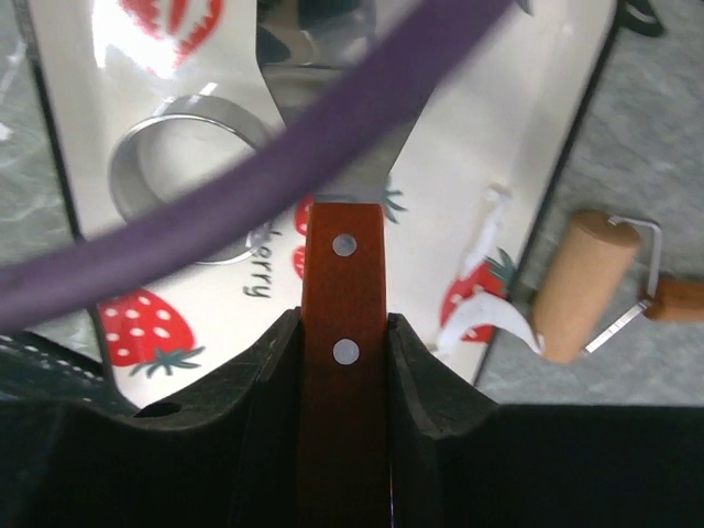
Q: Point x=365, y=210 is how far from the camera (cm)? Leave out the unit.
A: 14.1
Q: Estimate depth: point x=351, y=384. Answer in cm. Leave out the unit.
A: 11.8
Q: Depth to point x=504, y=231, please. Answer in cm. Leave out the unit.
A: 28.9
Q: Is it point x=315, y=275 or point x=79, y=207 that's closer to the camera?
A: point x=315, y=275
Q: How far is point x=116, y=397 from where the picture was taken (cm)? Leave out the unit.
A: 36.7
Q: Could you work out the distance between point x=116, y=397 and point x=315, y=275 (cm)? Leave out the unit.
A: 30.7
